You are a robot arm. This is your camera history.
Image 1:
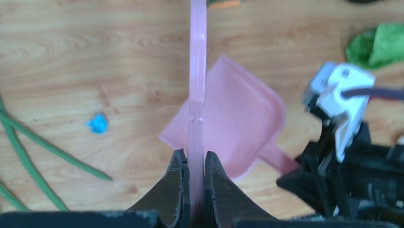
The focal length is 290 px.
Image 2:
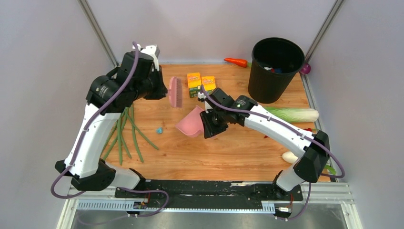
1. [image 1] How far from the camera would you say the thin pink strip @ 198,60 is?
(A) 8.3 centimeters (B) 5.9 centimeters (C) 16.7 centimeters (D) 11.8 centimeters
C
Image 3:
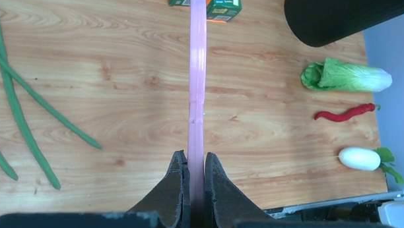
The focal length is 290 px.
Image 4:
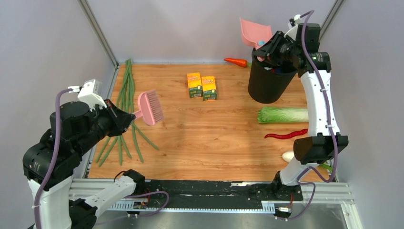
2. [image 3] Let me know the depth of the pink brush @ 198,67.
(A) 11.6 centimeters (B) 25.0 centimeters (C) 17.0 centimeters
C
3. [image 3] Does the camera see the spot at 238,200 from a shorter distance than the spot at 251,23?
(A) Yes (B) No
A
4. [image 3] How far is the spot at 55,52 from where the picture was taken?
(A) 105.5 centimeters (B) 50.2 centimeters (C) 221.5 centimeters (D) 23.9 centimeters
B
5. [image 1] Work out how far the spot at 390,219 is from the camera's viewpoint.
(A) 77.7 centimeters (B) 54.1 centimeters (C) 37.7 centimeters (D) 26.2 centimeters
B
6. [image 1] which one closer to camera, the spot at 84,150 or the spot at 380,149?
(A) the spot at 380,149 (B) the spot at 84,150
A
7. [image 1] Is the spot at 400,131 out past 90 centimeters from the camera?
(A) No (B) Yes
A
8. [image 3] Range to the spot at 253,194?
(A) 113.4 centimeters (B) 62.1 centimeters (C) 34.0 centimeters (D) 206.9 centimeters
B
